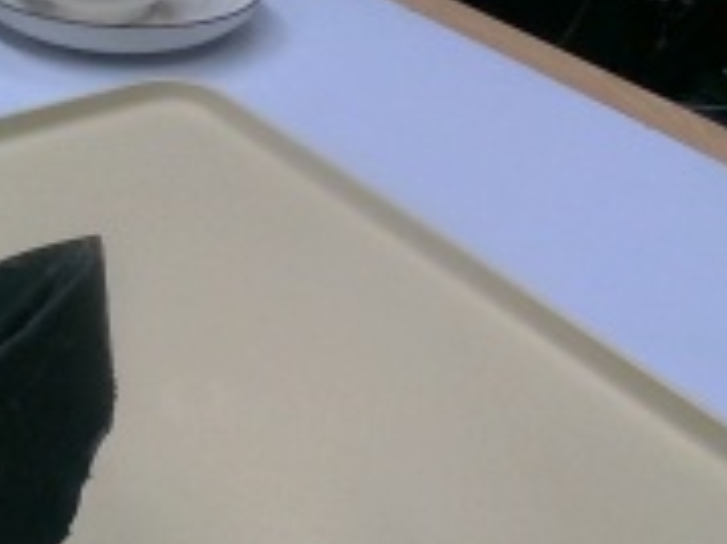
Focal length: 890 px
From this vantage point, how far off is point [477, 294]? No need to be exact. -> ~36 cm
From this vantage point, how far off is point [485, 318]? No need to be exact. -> ~35 cm
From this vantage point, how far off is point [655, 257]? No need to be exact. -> ~41 cm
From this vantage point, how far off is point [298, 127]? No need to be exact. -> ~46 cm
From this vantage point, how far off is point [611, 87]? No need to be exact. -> ~61 cm
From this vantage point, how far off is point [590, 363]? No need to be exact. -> ~34 cm
